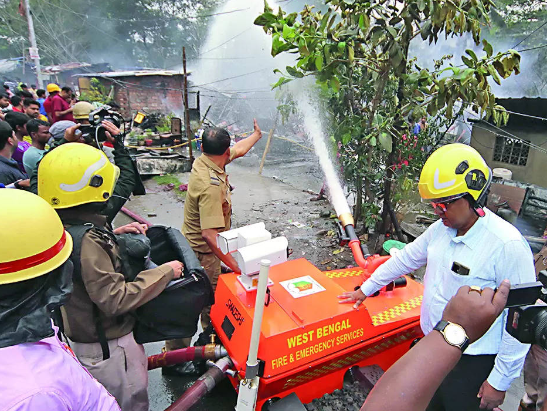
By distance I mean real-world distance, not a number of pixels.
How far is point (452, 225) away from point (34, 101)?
10.7 metres

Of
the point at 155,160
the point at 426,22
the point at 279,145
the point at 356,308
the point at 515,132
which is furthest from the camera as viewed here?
the point at 279,145

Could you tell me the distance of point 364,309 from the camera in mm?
2814

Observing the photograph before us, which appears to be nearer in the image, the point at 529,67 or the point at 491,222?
the point at 491,222

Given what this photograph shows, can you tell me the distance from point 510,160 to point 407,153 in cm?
620

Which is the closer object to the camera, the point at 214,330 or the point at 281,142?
the point at 214,330

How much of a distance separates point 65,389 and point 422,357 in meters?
1.28

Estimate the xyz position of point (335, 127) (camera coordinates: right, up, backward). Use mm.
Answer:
(1176, 1466, -6617)

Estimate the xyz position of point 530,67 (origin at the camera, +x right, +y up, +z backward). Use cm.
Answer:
(1513, 809, -1975)

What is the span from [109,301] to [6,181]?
3.49 metres

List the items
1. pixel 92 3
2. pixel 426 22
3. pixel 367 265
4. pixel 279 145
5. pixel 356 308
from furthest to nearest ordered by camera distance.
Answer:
pixel 92 3
pixel 279 145
pixel 426 22
pixel 367 265
pixel 356 308

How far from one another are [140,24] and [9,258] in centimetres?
5052

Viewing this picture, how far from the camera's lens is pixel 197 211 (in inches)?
153

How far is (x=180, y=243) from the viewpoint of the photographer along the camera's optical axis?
2.86 meters

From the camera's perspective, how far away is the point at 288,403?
2.64 meters

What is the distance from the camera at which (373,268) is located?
3.25 metres

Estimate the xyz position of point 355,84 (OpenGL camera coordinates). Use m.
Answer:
(1.39, 2.02, -5.89)

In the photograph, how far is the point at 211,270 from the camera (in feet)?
13.3

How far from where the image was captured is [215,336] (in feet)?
10.6

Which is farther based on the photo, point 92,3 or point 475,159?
point 92,3

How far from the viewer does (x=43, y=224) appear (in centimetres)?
138

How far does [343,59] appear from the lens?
16.0 ft

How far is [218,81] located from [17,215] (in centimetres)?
3208
